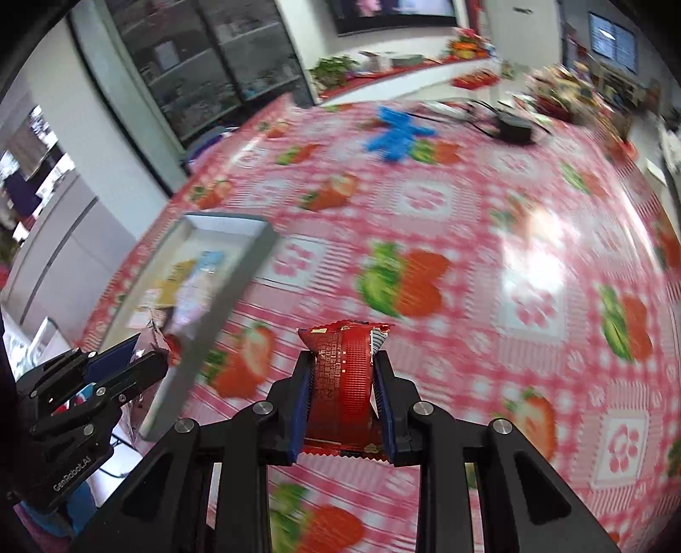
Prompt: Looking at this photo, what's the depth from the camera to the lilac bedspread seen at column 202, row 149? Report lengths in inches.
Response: I don't see any lilac bedspread in this image.

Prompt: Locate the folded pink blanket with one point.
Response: This image doesn't seem to have a folded pink blanket in it.

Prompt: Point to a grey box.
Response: column 238, row 272

